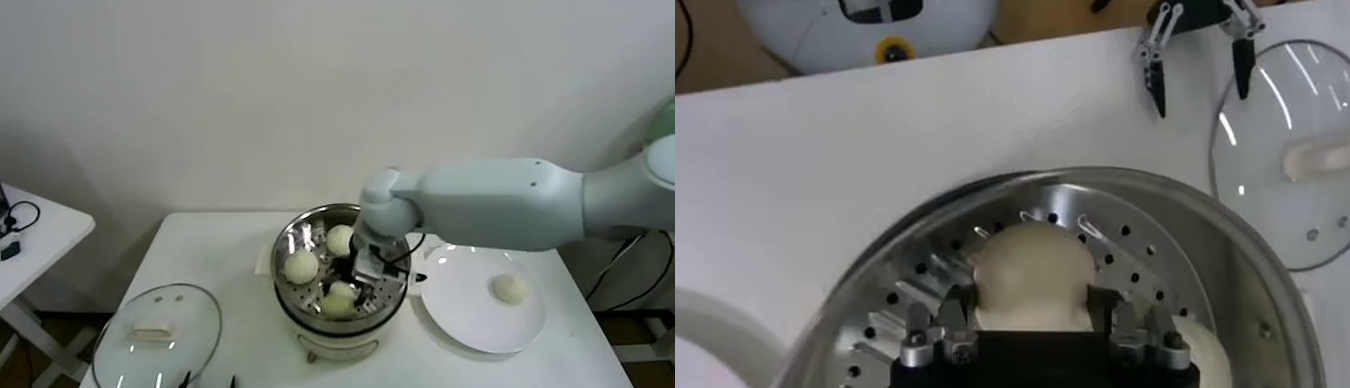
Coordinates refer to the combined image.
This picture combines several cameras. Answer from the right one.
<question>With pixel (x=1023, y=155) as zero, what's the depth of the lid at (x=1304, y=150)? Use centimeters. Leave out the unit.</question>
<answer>8.8</answer>
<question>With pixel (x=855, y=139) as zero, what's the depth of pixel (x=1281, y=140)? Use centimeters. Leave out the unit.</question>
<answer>13.2</answer>
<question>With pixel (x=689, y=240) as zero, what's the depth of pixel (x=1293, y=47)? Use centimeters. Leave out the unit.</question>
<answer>16.9</answer>
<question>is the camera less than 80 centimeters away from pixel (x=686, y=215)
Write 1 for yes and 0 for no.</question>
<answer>1</answer>
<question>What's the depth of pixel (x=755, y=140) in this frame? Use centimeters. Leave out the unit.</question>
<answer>33.1</answer>
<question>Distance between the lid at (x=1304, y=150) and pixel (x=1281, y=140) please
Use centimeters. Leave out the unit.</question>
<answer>3.0</answer>
